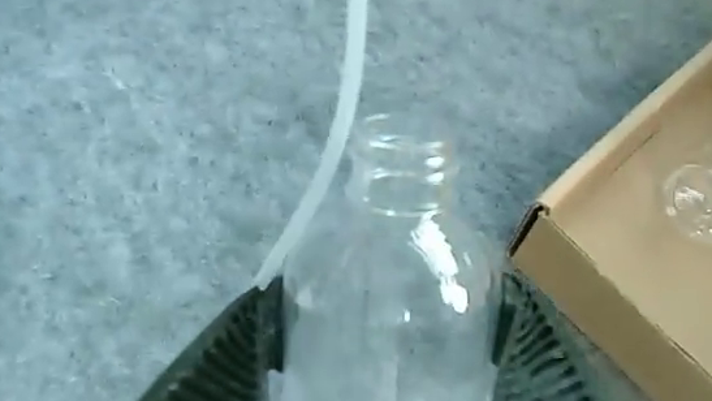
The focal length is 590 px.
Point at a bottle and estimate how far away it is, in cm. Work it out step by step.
Location: (393, 285)
Edge pixels: (285, 301), (498, 305)
Size in pixels = sqrt((498 - 285)**2 + (305 - 301)**2) = 213 px
True size ~ 4.4 cm
Depth = focal length * true size / size in pixels = 590 * 4.4 / 213 = 12.2 cm
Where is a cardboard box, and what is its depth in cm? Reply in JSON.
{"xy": [702, 322], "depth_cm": 21.6}
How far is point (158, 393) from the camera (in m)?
0.084
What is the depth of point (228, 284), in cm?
20.6
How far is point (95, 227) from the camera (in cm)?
21.2
